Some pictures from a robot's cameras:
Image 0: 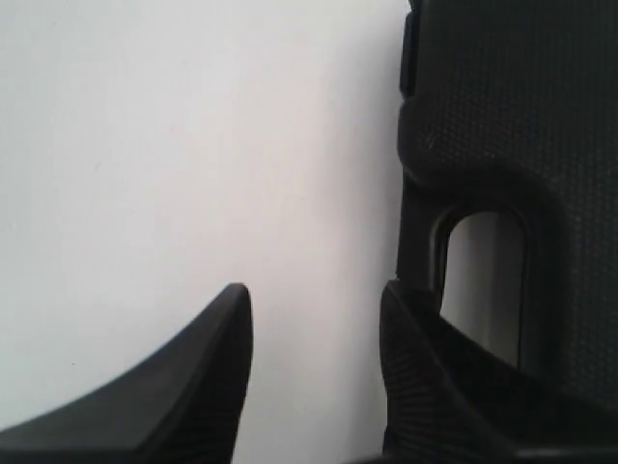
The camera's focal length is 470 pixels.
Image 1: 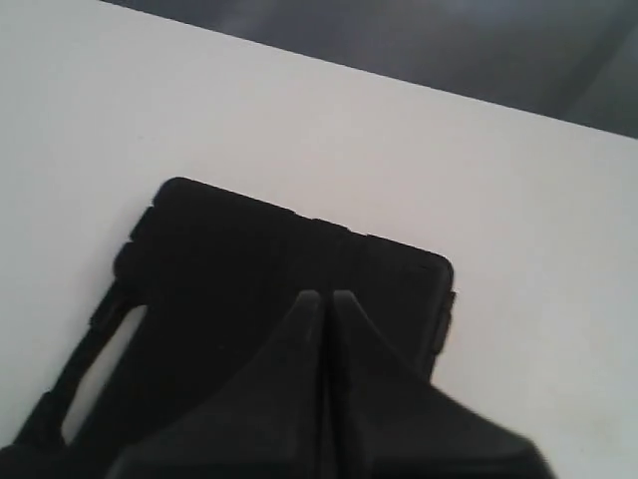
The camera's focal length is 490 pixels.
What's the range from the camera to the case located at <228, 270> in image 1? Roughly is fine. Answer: 31 cm
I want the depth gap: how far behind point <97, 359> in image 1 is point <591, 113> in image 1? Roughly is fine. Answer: 23 cm
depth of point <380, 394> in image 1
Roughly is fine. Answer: 7 cm
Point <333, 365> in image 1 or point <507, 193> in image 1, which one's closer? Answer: Point <333, 365> in image 1
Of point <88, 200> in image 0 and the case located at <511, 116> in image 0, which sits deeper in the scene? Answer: Point <88, 200> in image 0
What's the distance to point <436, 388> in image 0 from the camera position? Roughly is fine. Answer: 7 cm
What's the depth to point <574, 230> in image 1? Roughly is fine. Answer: 38 cm
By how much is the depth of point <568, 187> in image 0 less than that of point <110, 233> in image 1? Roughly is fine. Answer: 27 cm
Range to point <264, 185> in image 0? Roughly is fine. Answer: 23 cm
